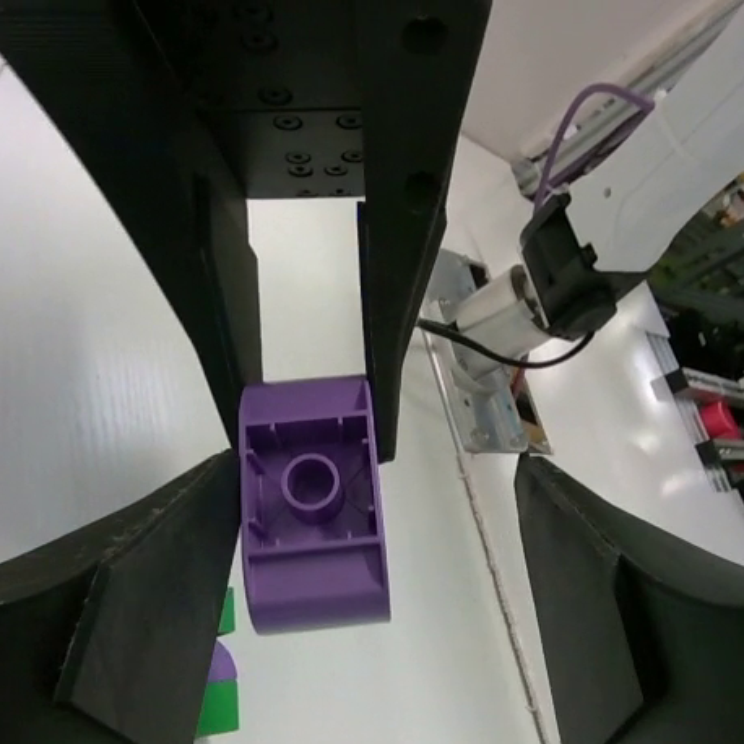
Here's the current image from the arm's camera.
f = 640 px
Would the purple brick located at (311, 499) take up less of the picture if it were relocated to the green brick located at (221, 715)'s position?
yes
Would the green brick located at (221, 715) need a longer hook than the purple brick located at (311, 499) to pull it in to the camera?
yes
If you covered the half of the photo that doesn't show the green brick located at (221, 715), which half would stay visible, left or right?
left
Want the green brick located at (221, 715) farther from the image centre? Push it from which side, right or left?
right
